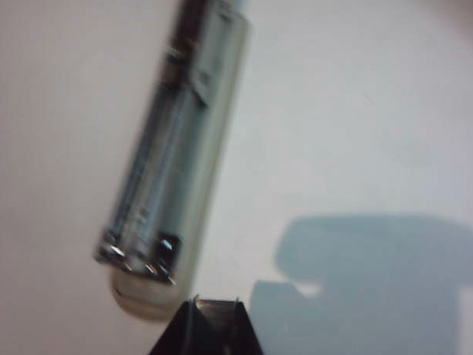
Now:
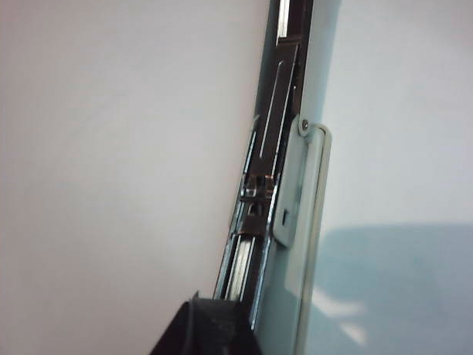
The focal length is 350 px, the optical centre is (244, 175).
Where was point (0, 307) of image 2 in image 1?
out of view
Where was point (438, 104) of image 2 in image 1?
[333, 12]
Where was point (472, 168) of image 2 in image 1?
[345, 60]
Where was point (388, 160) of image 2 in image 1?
[289, 52]
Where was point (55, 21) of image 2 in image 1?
out of view
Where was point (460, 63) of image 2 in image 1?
out of view
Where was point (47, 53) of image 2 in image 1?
out of view
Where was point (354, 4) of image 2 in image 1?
out of view
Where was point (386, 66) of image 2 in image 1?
out of view
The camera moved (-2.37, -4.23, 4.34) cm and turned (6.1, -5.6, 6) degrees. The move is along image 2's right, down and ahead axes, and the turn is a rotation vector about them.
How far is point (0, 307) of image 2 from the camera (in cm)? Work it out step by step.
In image 1: out of view, so can't triangulate
Depth by eye ≈ 19.6 cm
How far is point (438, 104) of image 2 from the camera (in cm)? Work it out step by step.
In image 1: (333, 12)
Lens distortion: small
With the camera's turn undone = (333, 12) rotated by (-6.1, 5.6, -6) degrees = (350, 42)
Shift in x = 350 − 438 = -88 px
Pixels from centre = 350 − 244 = 106 px
Depth = (focal length × move right − pixels from centre × move ahead) ÷ shift = (350 × (-2.37) − 106 × 4.34) ÷ (-88) = (-829.5 − 460.04) ÷ (-88) = -1289.54 ÷ (-88) = 14.7 cm
